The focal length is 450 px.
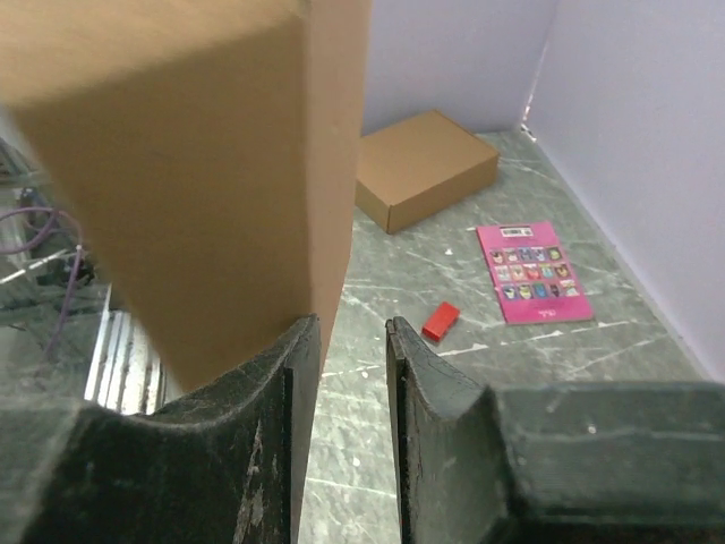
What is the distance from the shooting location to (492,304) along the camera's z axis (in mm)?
668

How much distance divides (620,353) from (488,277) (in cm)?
21.1

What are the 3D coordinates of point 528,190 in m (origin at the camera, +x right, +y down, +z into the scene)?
(0.299, -0.148, 0.843)

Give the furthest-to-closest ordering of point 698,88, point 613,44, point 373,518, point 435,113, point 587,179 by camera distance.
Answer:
point 435,113 → point 587,179 → point 613,44 → point 698,88 → point 373,518

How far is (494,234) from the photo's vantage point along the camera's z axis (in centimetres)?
75.7

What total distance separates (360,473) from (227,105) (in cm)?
48.6

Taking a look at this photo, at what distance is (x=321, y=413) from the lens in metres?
0.552

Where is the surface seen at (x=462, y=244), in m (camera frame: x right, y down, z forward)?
(0.154, -0.041, 0.747)

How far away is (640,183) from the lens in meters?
0.689

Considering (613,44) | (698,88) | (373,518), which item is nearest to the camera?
(373,518)

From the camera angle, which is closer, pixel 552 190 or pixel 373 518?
pixel 373 518

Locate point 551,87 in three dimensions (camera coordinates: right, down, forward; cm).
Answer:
(36.2, -36.4, 88.9)

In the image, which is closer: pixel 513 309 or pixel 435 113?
pixel 513 309

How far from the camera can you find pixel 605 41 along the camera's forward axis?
720 millimetres

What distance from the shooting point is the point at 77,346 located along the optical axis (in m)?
0.614

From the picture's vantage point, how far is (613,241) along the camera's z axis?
2.504ft

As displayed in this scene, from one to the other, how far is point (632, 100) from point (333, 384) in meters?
0.620

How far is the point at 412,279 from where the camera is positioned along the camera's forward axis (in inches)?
27.36

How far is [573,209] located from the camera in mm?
813

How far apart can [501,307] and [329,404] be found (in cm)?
29.0

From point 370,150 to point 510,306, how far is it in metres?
0.371

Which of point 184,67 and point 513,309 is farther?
point 513,309

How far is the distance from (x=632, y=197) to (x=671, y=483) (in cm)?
79.4
